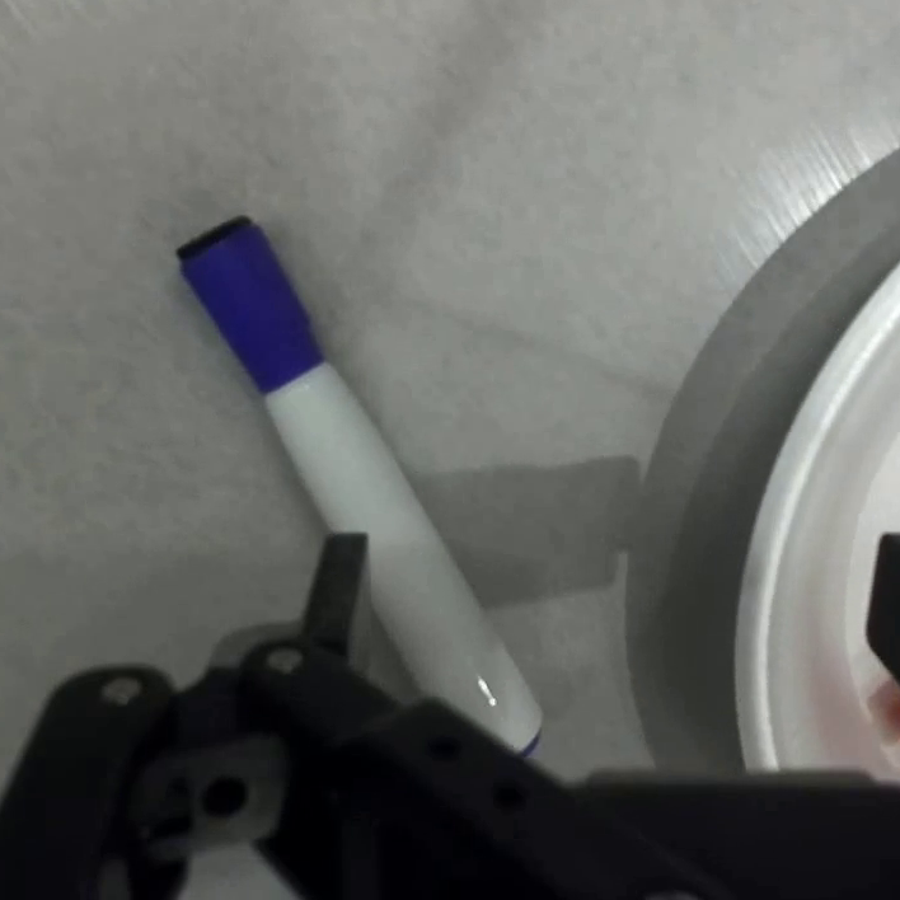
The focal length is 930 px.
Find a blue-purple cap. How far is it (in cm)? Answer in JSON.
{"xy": [253, 309], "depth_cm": 17.7}
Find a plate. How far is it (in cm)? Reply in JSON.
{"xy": [807, 519], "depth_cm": 18.9}
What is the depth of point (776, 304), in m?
0.203
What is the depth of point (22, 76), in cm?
18.2
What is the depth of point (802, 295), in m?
0.203
